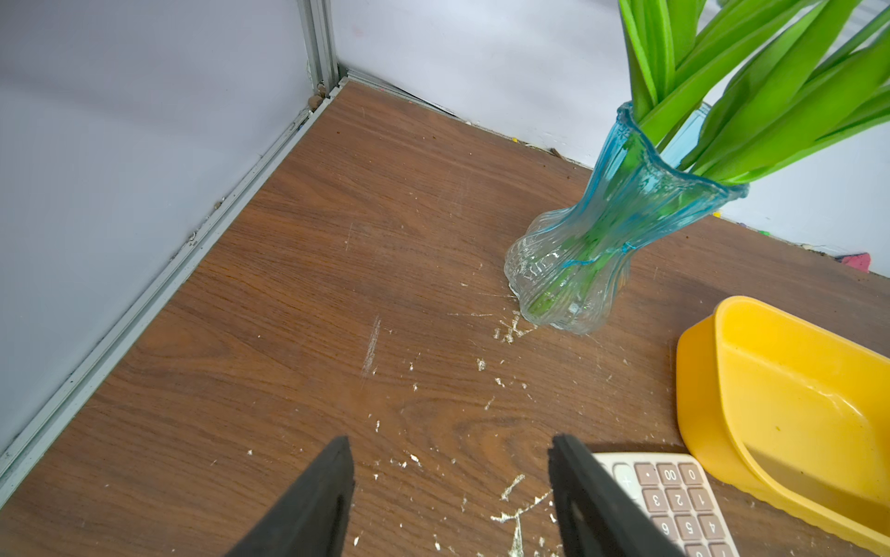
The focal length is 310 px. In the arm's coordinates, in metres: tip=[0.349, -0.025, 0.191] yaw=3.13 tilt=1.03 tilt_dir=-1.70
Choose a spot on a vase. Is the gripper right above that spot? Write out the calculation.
Vase: at (568, 270)
Where the gripper would land: (404, 469)
Gap right in the picture ≈ 0.119 m
Gap up in the picture ≈ 0.130 m
Picture right, in the arm's axes = (cos(yaw), sin(yaw)) = (cos(3.13), sin(3.13)) = (-1.000, 0.012)
Picture up, in the arm's axes = (-sin(yaw), cos(yaw)) = (-0.012, -1.000)
Move = gap right × picture right + gap up × picture up = 0.119 × (-1.000, 0.012) + 0.130 × (-0.012, -1.000) = (-0.121, -0.129) m
Goal = tip + move = (0.349, -0.025) + (-0.121, -0.129) = (0.228, -0.154) m
Length of the move = √((-0.121)² + (-0.129)²) = 0.177 m
Lined up (within 0.02 m)? 0.177 ≥ 0.02, so no
